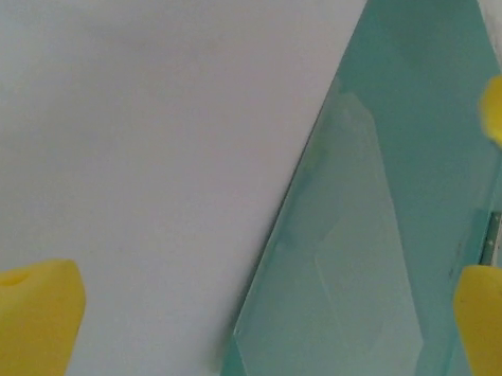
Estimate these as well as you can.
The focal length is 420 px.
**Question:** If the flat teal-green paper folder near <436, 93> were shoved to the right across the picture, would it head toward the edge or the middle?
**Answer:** the edge

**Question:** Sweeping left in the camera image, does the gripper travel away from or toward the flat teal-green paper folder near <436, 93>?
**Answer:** away from

